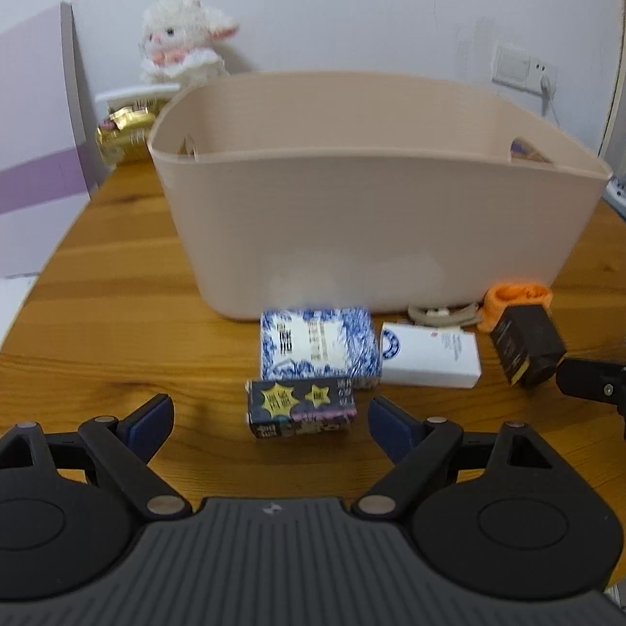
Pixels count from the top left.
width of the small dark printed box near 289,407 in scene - 0.028 m
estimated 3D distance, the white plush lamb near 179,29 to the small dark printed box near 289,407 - 0.535 m
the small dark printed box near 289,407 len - 0.051 m
